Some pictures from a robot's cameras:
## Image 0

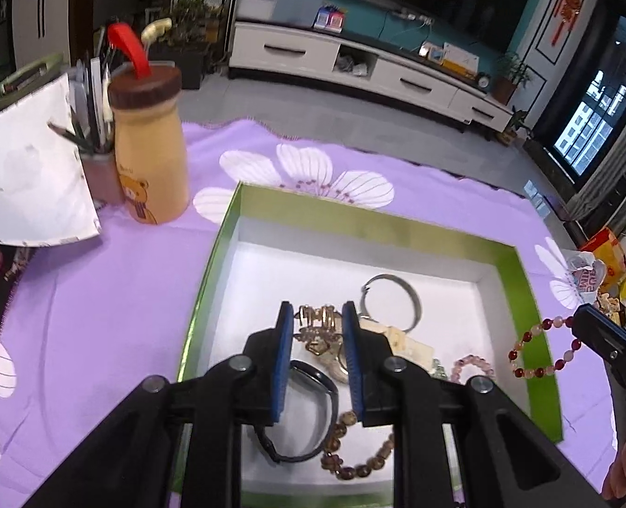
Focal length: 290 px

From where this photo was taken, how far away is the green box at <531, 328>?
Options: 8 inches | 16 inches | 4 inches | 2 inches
8 inches
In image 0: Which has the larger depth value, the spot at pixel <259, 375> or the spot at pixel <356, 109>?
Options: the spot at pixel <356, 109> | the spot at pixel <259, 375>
the spot at pixel <356, 109>
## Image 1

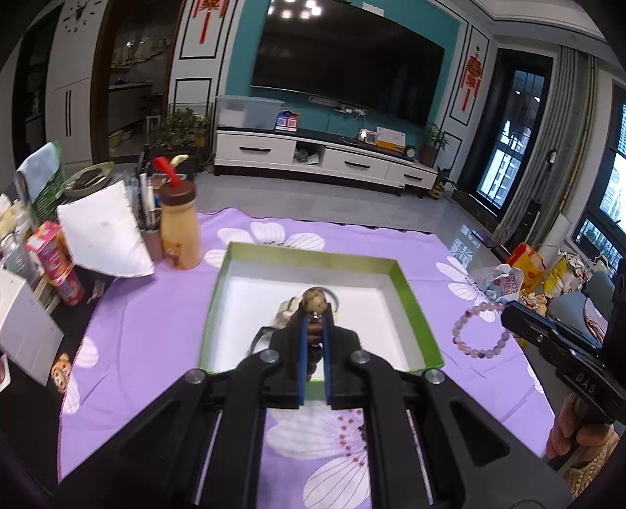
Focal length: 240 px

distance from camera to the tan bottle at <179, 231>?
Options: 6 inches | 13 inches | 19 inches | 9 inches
13 inches
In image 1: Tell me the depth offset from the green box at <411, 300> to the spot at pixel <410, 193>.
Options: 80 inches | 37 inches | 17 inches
80 inches
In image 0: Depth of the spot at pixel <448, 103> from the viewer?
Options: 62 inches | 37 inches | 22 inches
62 inches
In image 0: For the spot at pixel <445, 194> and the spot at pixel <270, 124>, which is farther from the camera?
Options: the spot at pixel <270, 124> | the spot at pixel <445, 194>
the spot at pixel <270, 124>
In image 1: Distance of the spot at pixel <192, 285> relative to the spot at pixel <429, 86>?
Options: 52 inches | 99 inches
99 inches
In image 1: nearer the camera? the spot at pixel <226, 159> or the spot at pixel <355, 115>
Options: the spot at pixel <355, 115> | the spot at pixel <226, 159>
the spot at pixel <226, 159>
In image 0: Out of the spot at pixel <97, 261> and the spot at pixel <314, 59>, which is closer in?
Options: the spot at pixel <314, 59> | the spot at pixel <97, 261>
the spot at pixel <97, 261>
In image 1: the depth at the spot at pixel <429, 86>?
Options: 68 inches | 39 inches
68 inches
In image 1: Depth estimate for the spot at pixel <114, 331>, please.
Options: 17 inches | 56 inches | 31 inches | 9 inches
9 inches
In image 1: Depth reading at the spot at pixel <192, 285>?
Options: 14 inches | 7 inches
14 inches
